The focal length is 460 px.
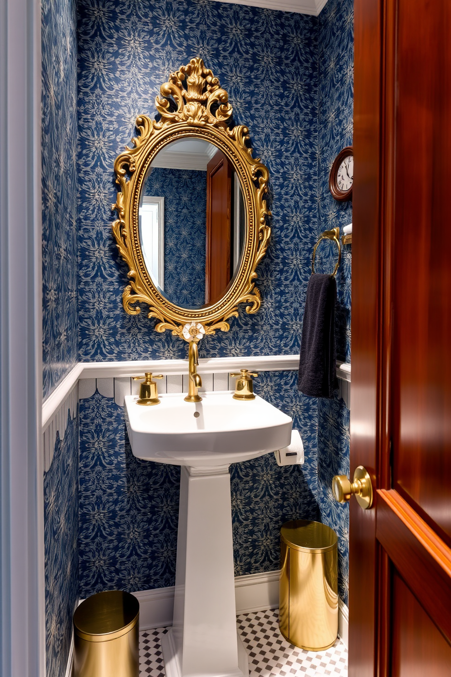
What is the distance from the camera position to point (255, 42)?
187 centimetres

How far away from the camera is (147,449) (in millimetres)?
1352

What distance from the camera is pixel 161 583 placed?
1.88 m

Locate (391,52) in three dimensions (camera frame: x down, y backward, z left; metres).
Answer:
(-0.40, -0.65, -0.23)

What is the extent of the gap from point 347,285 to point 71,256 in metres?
0.97

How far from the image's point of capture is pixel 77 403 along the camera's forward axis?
67.6 inches

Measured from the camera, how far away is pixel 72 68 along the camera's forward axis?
155 cm

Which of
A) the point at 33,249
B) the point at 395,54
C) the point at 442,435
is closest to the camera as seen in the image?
the point at 442,435

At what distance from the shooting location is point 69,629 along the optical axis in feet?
5.12

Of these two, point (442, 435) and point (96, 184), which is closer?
point (442, 435)

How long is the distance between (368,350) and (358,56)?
0.48 meters

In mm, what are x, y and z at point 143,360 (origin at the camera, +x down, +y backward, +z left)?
(85, -1828, 323)

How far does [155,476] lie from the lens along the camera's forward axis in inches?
72.9

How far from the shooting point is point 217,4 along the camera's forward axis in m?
1.82

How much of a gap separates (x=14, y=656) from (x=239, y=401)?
1117 millimetres

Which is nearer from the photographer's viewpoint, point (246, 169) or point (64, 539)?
point (64, 539)

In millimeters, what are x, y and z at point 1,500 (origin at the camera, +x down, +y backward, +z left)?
(284, -813, 392)

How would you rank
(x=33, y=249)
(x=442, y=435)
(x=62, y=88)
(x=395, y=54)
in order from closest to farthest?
(x=442, y=435) → (x=395, y=54) → (x=33, y=249) → (x=62, y=88)

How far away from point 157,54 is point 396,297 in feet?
5.23

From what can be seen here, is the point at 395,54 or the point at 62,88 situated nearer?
the point at 395,54

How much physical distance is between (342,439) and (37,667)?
4.02ft

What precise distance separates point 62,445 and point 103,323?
0.57m

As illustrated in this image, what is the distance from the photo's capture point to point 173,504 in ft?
6.15
